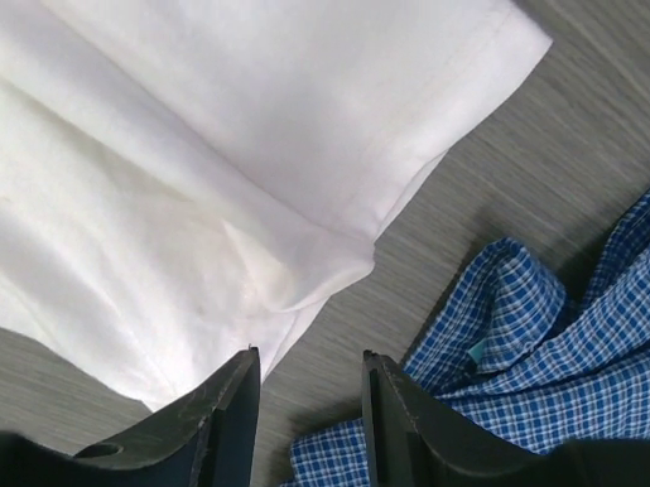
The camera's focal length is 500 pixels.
Q: Is the blue checked cloth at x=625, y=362 less than 40 cm away from the gripper tips or not?
A: Yes
